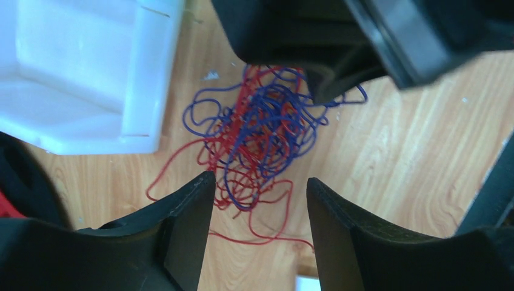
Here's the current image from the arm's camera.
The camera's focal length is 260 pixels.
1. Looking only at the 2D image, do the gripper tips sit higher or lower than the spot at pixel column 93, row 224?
In the 2D image, the gripper tips appear higher than the spot at pixel column 93, row 224.
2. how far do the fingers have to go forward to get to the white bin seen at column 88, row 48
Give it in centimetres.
13.1 centimeters or so.
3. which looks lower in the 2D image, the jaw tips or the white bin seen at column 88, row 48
In the 2D image, the jaw tips appear lower than the white bin seen at column 88, row 48.
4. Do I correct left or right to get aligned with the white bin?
That's left.
